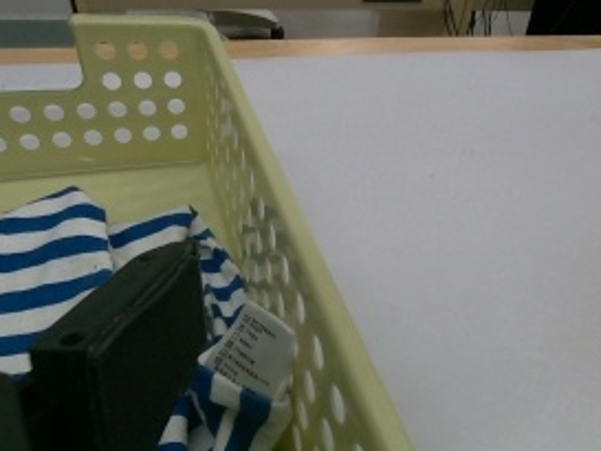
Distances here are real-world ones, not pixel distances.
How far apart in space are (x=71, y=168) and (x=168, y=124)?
0.191 feet

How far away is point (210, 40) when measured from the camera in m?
0.238

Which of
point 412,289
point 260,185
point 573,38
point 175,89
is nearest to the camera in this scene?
point 260,185

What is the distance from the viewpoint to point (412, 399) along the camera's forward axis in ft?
0.616

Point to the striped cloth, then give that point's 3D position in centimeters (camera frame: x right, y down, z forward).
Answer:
[9,276], at (-11.0, 1.9, 19.4)

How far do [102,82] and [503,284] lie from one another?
0.232m

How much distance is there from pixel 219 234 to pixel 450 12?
5.309 feet

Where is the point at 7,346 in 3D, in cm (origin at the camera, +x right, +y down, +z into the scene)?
(-9.9, 4.2, 17.4)

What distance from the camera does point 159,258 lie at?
88 millimetres

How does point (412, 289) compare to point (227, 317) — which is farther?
point (412, 289)

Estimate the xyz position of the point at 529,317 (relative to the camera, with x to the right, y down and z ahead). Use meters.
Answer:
(0.112, 0.045, 0.221)

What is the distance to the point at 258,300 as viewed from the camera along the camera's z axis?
19.2 cm

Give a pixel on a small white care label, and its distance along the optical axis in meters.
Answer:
(249, 350), 0.150 meters

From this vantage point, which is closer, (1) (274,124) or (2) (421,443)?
(2) (421,443)

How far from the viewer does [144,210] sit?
0.868ft

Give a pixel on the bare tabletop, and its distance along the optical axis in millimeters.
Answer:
(503,168), 321 millimeters

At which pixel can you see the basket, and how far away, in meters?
(252, 190), 0.180 meters

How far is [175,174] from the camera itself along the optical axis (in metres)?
0.289

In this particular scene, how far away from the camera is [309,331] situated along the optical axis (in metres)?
0.130

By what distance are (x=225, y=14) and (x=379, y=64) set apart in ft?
5.539

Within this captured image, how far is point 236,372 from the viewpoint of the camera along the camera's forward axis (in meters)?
0.149
